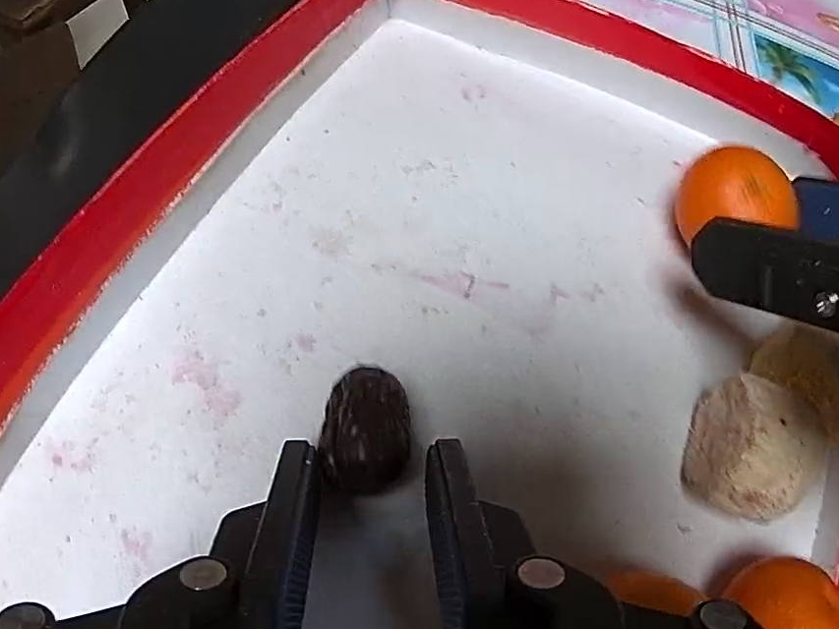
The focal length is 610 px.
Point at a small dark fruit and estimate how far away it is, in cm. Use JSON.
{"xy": [367, 430], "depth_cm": 11.9}
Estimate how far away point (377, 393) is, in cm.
12.3
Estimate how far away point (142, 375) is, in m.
0.143
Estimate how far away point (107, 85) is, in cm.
20.7
